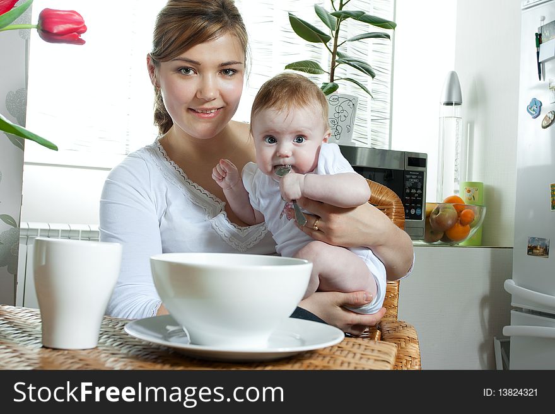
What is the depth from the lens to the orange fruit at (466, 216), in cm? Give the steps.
Edge pixels: (466, 208), (466, 225)
Physical size parallel to the image plane ≈ 7.3 cm
Size in pixels = 225 - 208 = 17 px
Focal length ≈ 550 px
Distance from the camera = focal length · physical size / size in pixels = 550 · 7.3 / 17 = 236.2 cm
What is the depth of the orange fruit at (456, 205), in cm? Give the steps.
Edge pixels: (447, 196), (464, 209)
Physical size parallel to the image plane ≈ 9.7 cm
Size in pixels = √((464 - 447)² + (209 - 196)²) = 21 px
Distance from the camera = focal length · physical size / size in pixels = 550 · 9.7 / 21 = 254.0 cm
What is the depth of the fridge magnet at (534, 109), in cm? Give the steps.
Edge pixels: (534, 97), (534, 118)
Physical size parallel to the image plane ≈ 8.7 cm
Size in pixels = 118 - 97 = 21 px
Distance from the camera = focal length · physical size / size in pixels = 550 · 8.7 / 21 = 227.9 cm
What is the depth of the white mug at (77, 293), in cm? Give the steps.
Edge pixels: (76, 239), (76, 349)
Physical size parallel to the image plane ≈ 10.2 cm
Size in pixels = 349 - 239 = 110 px
Distance from the camera = focal length · physical size / size in pixels = 550 · 10.2 / 110 = 51.0 cm
